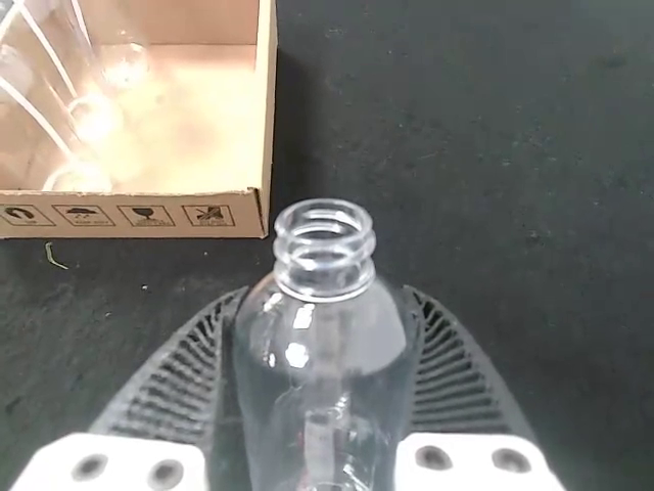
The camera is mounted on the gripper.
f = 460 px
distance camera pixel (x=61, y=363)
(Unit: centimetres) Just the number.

23.1

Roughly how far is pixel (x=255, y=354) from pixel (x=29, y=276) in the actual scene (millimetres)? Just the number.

190

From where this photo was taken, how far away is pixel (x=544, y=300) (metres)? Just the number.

0.246

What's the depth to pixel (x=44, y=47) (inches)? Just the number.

11.7

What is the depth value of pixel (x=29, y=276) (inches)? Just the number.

9.9

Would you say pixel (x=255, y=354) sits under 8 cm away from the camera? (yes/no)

No.

